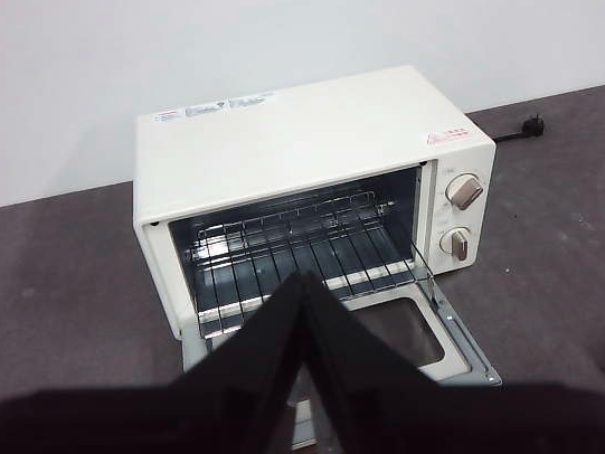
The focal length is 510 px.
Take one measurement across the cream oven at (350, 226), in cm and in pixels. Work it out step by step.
Actual size ≈ 36.7 cm
Edge pixels: (135, 231), (481, 224)
Apparent size = √((481 − 135)² + (231 − 224)²) = 346 px
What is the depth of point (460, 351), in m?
0.52
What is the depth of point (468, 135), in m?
0.51
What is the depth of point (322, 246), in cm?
65.3
